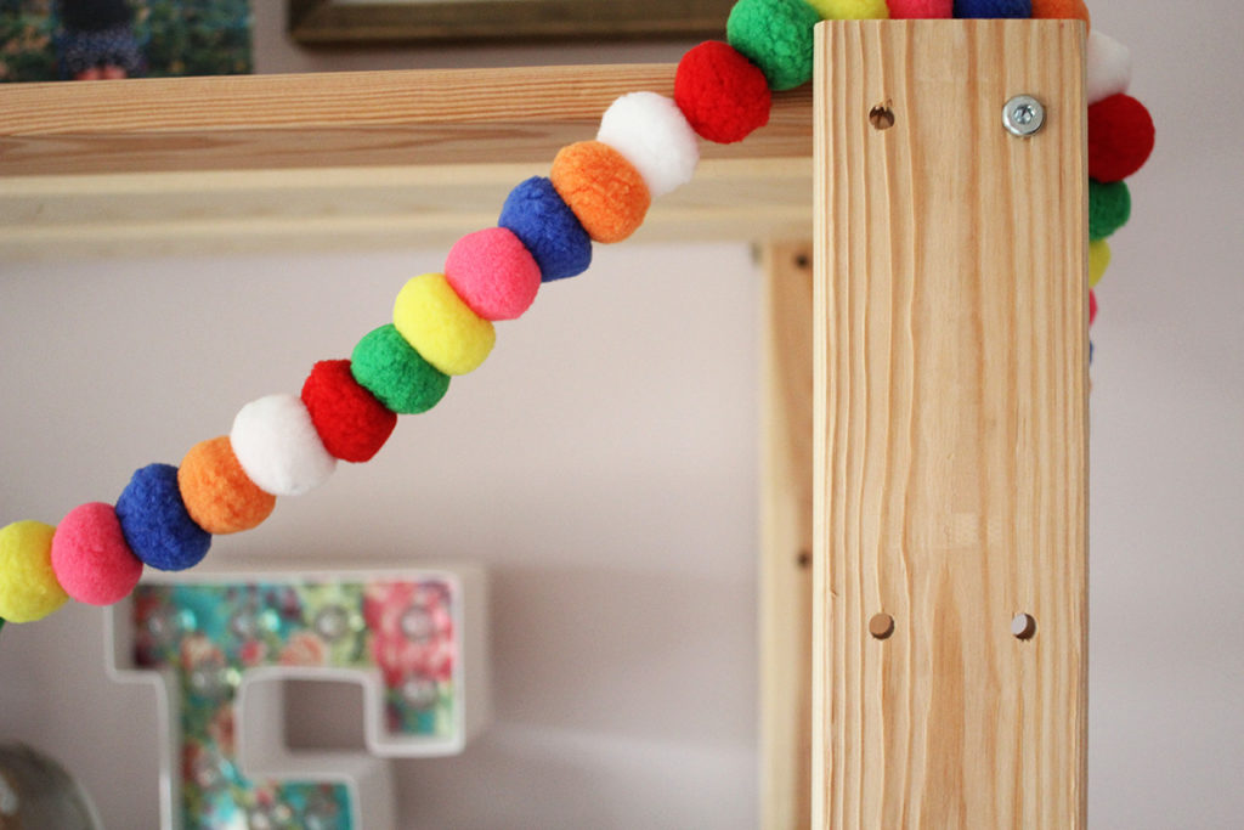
Before I do anything, I need to know how wide the pink pom pom at <94, 555> is. Report lengths in centimetres. Just the number. -> 2.6
I'd like to know the width of the white pom pom at <280, 446>. Report lengths in centimetres. Just the number. -> 2.6
how long is the blue pom pom at <160, 520> actually, not in the image
Report lengths in centimetres. Just the number. -> 2.7
Can you measure the blue pom pom at <160, 520> to the white pom pom at <280, 446>? Report lengths in centimetres. Just the number. -> 3.6
Along its longest axis, how long is the yellow pom pom at <442, 325>? Report lengths in centimetres. Just the number. -> 2.6
Compute the depth of the orange pom pom at <601, 190> in camera coordinates. Report lengths in centimetres. Just the number. -> 30.7
